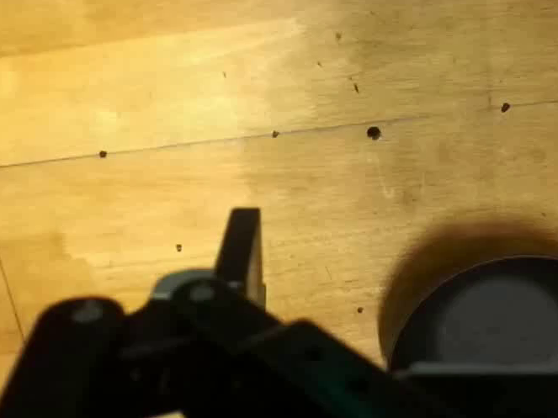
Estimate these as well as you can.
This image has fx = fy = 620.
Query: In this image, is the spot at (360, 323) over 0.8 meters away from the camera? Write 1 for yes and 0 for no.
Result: 0
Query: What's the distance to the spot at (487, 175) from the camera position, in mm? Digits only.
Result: 405
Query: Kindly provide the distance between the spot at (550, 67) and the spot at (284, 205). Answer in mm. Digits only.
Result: 197
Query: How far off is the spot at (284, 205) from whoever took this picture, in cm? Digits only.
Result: 42.9
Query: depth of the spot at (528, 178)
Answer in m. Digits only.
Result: 0.402
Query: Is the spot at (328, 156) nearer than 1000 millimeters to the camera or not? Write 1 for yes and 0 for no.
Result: 1
